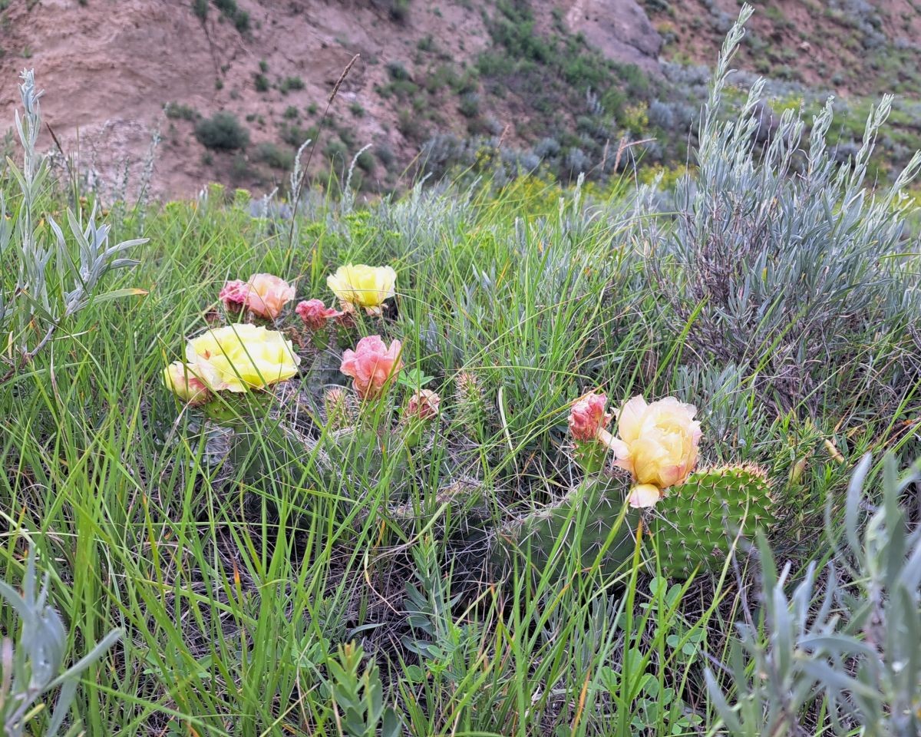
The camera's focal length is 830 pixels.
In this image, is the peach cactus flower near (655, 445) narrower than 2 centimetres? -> nope
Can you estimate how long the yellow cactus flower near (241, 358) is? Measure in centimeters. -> 7.2
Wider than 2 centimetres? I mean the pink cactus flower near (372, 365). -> yep
